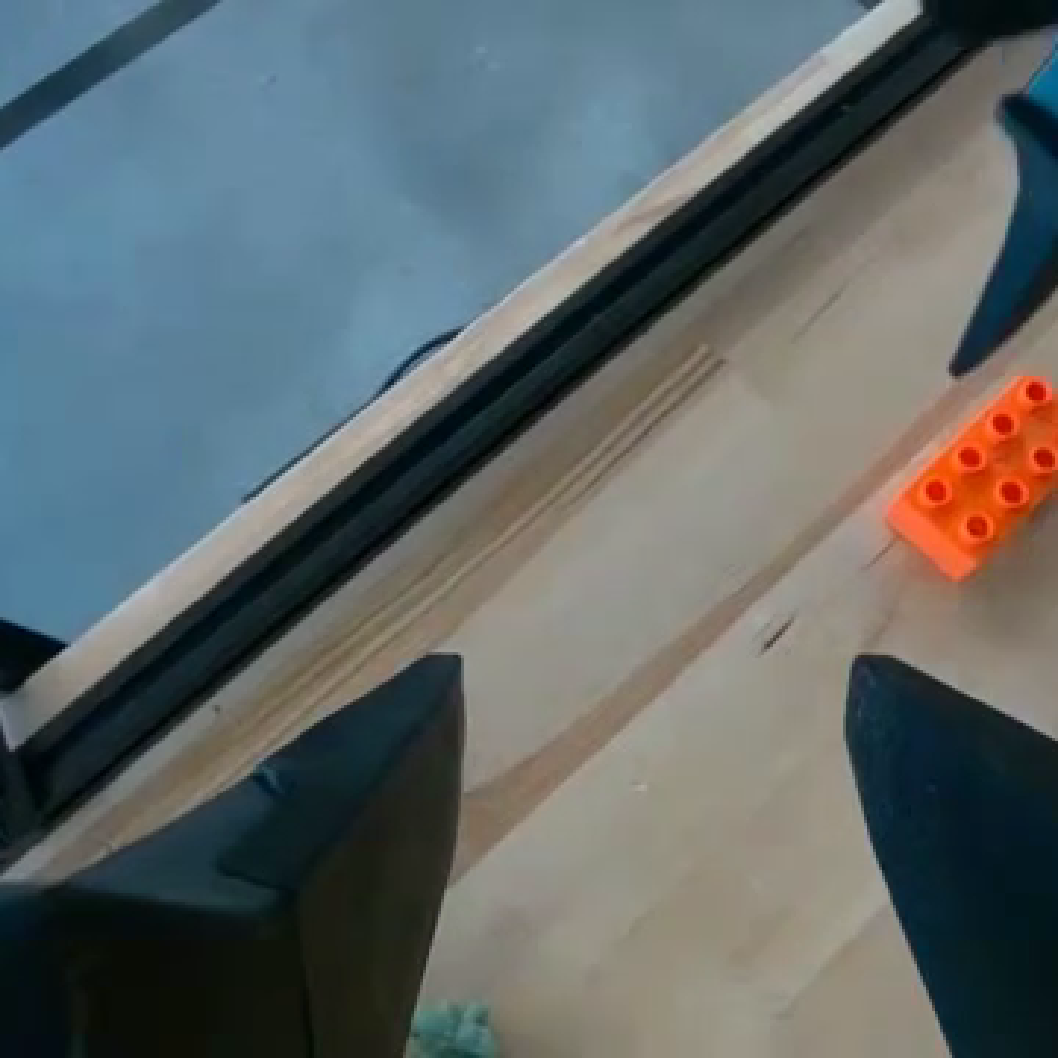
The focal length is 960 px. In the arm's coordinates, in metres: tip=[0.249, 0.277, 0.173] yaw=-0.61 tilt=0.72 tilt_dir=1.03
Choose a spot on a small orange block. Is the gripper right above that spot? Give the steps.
Small orange block: at (1003, 465)
Spot straight below the gripper: (664, 829)
Error right in the picture ≈ 0.109 m
Error up in the picture ≈ 0.106 m
Picture right, in the arm's axes = (cos(yaw), sin(yaw)) = (cos(-0.61), sin(-0.61)) = (0.820, -0.573)
Picture up, in the arm's axes = (-sin(yaw), cos(yaw)) = (0.573, 0.820)
Move = error right × picture right + error up × picture up = 0.109 × (0.820, -0.573) + 0.106 × (0.573, 0.820) = (0.150, 0.024) m
New position = tip + move = (0.249, 0.277) + (0.150, 0.024) = (0.399, 0.301) m
Distance to move = √(0.150² + 0.024²) = 0.152 m
Lined up (within 0.02 m)? 0.152 ≥ 0.02, so no
